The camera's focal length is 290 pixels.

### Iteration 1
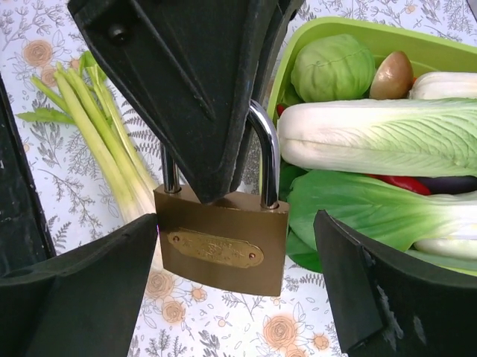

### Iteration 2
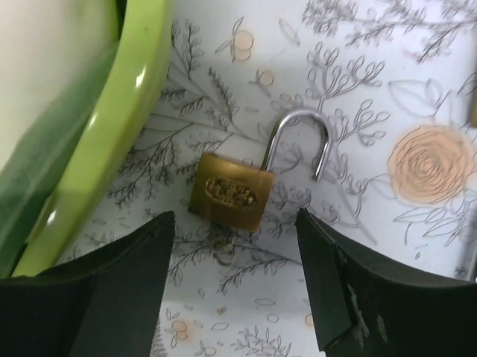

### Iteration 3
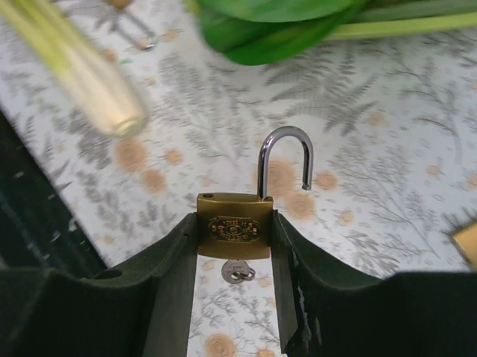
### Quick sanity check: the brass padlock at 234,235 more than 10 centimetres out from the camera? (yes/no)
Yes.

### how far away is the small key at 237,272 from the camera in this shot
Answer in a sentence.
The depth is 16.5 centimetres.

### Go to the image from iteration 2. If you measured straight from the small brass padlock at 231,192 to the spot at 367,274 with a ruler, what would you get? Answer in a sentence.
I get 7.9 centimetres.

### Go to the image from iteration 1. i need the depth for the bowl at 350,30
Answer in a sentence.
The camera is 36.0 centimetres from the bowl at 350,30.

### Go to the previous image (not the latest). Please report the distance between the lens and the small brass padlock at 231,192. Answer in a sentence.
The camera is 14.2 centimetres from the small brass padlock at 231,192.

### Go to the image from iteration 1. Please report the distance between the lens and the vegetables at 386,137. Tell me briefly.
Roughly 26.6 centimetres.

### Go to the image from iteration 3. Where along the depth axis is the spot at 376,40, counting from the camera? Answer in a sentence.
It's about 29.1 centimetres away.

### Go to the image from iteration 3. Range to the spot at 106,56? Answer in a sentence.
I'd say 33.8 centimetres.

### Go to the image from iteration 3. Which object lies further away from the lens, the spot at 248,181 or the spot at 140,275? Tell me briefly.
The spot at 248,181.

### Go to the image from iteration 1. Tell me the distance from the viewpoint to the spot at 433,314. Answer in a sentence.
It's about 6.0 centimetres away.

